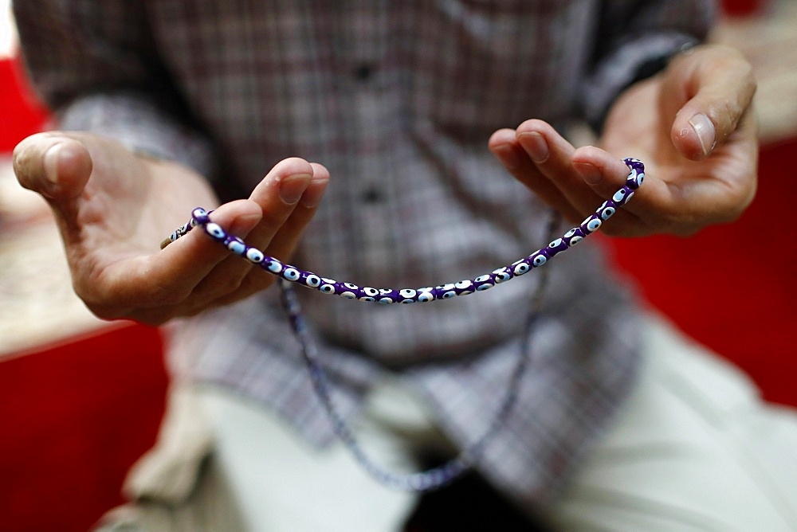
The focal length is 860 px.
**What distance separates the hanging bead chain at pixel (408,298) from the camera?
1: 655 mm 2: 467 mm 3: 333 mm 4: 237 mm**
2

